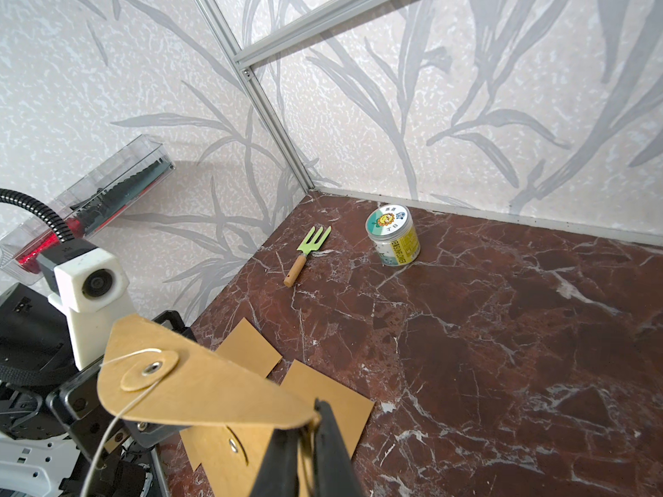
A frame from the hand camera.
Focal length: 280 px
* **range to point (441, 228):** 601 millimeters.
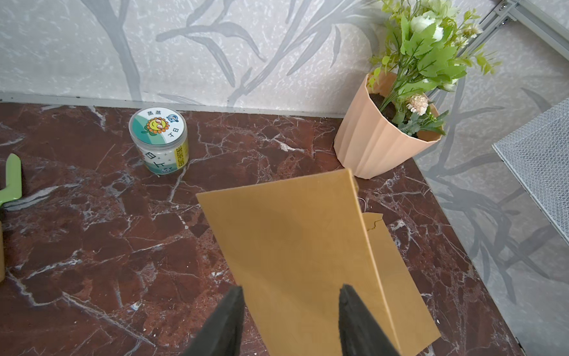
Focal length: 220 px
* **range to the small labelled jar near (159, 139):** 356 millimeters.
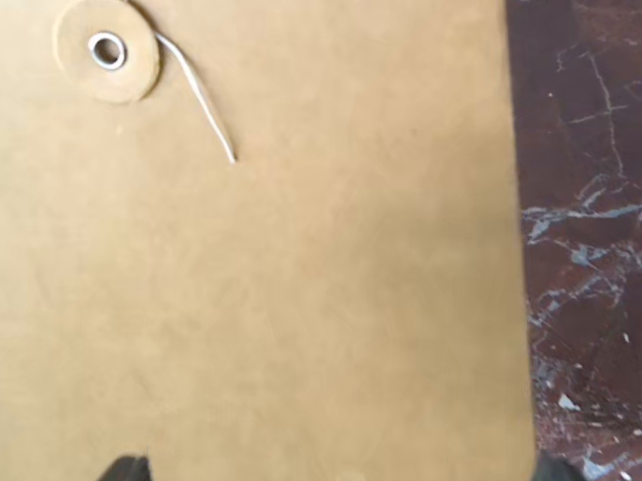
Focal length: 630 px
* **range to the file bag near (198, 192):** 149 millimeters.
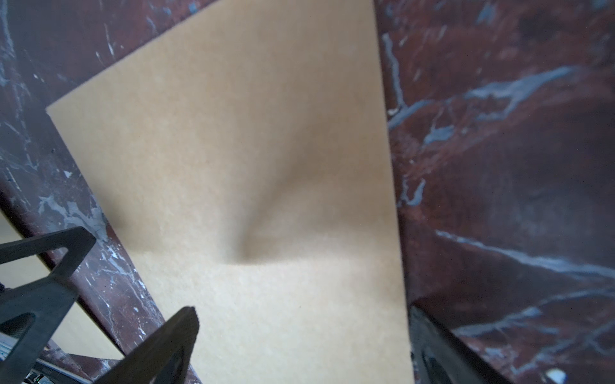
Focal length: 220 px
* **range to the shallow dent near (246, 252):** 113 millimeters.
